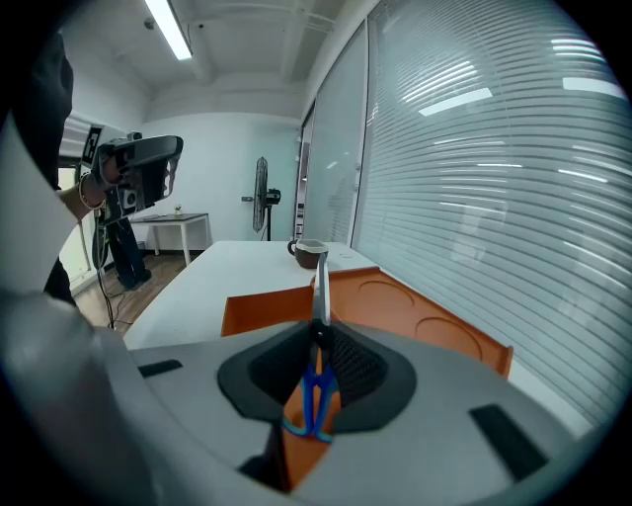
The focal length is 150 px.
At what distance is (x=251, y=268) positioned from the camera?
1.321ft

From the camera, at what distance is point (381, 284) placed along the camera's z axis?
0.234m

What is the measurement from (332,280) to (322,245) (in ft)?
0.772

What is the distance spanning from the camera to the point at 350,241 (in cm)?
72.5

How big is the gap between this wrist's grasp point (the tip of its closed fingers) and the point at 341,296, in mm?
96

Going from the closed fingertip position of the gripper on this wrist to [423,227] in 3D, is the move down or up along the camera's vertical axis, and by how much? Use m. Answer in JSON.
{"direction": "up", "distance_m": 0.114}

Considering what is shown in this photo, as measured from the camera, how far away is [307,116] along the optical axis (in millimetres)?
1700

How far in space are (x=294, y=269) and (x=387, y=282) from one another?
26.9 centimetres

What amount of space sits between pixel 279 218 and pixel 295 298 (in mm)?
2358

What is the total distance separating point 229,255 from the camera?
467 mm

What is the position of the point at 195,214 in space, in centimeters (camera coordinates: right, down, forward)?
(-195.9, -53.3, 190.2)

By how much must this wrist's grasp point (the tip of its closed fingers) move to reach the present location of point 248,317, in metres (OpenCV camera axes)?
(-0.098, 0.049, 0.089)

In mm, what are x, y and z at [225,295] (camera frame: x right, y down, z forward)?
(-192, 97, 266)

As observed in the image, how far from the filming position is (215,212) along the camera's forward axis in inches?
85.69

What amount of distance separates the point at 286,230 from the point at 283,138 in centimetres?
153.9

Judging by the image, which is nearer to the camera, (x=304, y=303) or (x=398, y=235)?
(x=304, y=303)

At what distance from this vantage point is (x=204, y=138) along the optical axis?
5.726 feet

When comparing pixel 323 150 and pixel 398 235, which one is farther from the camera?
pixel 323 150

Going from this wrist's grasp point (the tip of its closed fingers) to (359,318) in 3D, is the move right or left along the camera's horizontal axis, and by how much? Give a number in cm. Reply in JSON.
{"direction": "right", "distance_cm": 5.4}

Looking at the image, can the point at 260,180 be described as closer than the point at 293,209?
Yes

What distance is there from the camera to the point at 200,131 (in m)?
1.683

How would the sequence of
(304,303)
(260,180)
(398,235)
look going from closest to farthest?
1. (304,303)
2. (398,235)
3. (260,180)

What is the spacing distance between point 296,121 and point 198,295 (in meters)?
2.806

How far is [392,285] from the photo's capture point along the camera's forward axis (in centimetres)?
23.2

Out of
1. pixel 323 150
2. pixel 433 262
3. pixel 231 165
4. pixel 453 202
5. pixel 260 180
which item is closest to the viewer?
pixel 453 202

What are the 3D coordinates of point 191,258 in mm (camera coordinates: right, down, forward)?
(-2216, 168, 2086)

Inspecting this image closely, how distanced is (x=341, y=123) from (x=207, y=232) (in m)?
2.588
